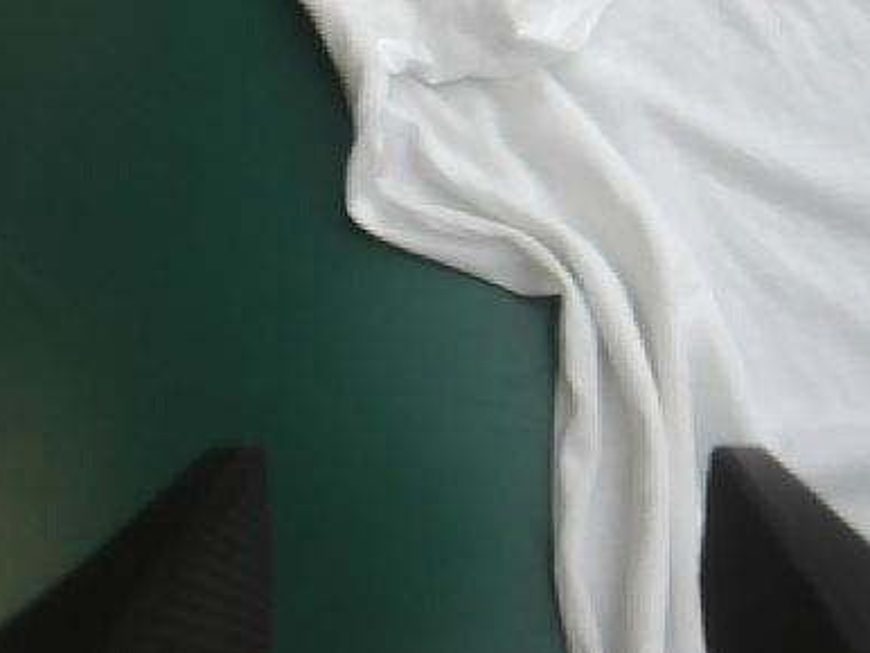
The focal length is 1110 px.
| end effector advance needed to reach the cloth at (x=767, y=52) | 0.290m. |
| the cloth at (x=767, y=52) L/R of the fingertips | Right. |
